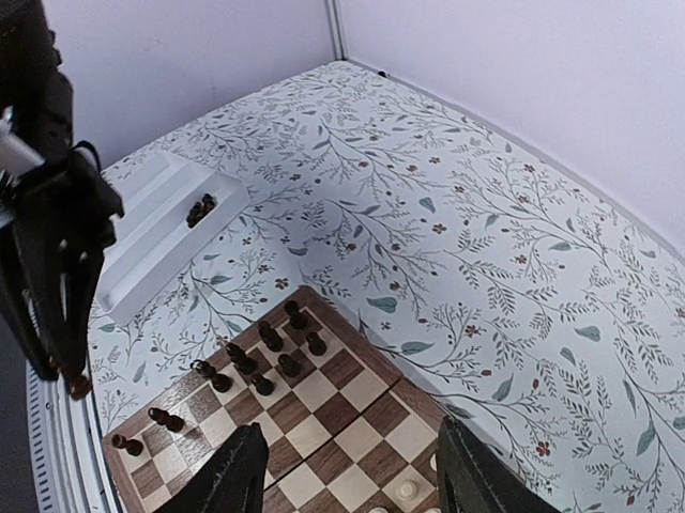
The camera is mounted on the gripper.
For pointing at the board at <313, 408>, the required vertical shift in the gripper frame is down.
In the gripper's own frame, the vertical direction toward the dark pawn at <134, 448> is down.
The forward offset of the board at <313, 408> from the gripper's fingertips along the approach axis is 14.7 cm.
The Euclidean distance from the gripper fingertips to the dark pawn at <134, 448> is 29.8 cm.
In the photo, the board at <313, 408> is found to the left of the gripper.
